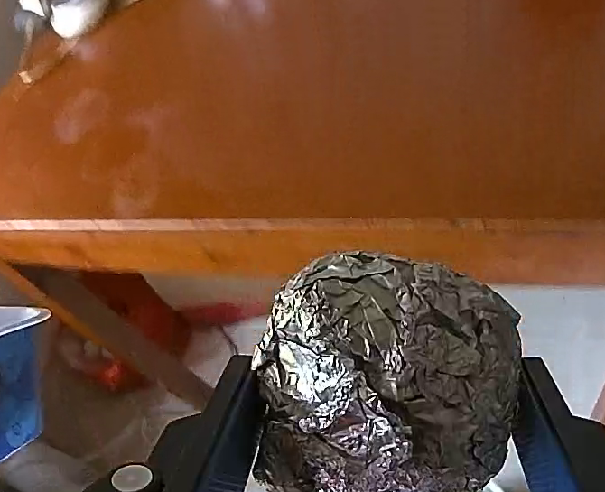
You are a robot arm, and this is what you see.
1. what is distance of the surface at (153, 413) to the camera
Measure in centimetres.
112.1 centimeters
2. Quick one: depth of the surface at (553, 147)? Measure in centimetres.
29.4 centimeters
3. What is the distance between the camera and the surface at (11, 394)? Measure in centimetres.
15.7 centimeters
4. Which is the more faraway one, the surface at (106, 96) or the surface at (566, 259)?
The surface at (106, 96)
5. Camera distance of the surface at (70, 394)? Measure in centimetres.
116.7 centimeters
